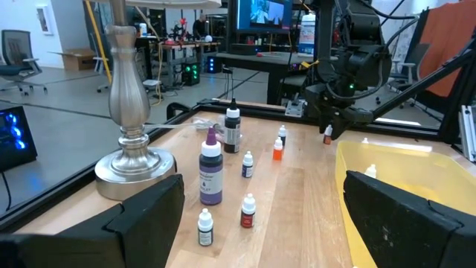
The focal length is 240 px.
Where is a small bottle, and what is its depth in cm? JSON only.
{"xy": [205, 220], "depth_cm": 28.2}
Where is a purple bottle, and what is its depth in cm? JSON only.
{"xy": [210, 156], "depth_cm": 33.1}
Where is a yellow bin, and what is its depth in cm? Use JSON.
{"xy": [424, 172], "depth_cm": 41.8}
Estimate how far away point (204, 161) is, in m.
0.333
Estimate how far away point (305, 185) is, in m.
0.423
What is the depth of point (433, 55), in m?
3.170
